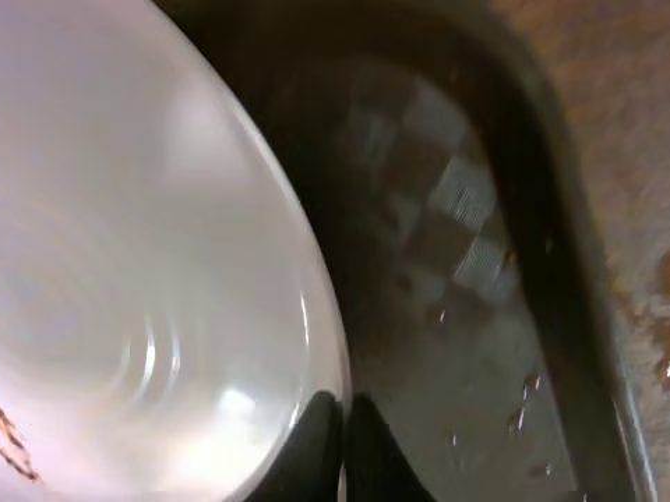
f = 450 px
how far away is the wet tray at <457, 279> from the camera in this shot 11 centimeters, roughly.
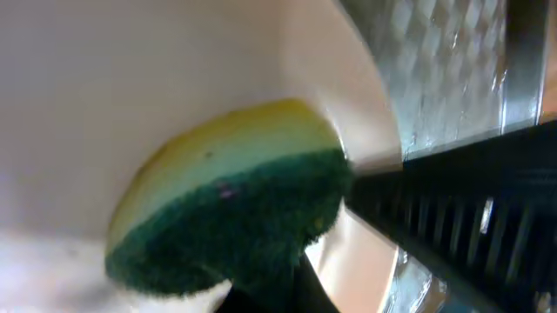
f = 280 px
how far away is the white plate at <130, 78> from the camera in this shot 7 centimeters, roughly.
